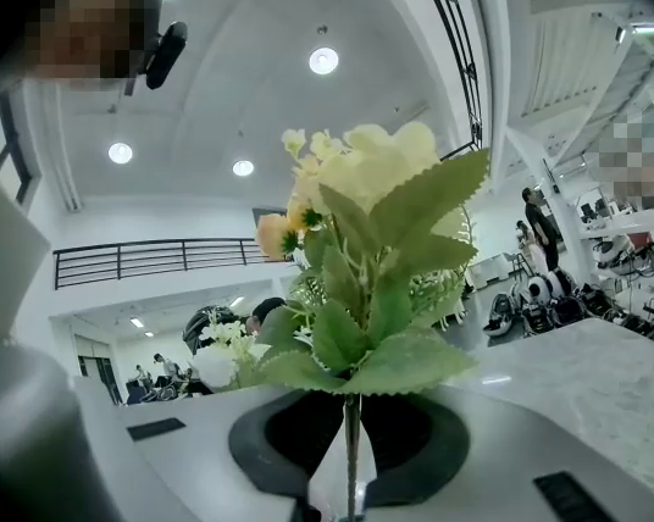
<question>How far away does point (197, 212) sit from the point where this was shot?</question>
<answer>4.423 meters, roughly.</answer>
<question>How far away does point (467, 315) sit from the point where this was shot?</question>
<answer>2.518 meters, roughly.</answer>
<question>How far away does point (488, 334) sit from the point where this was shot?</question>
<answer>1.562 meters, roughly.</answer>
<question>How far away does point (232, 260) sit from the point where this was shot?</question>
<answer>4.639 meters, roughly.</answer>
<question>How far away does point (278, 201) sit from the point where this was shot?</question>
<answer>6.357 meters, roughly.</answer>
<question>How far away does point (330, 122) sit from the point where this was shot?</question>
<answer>4.329 meters, roughly.</answer>
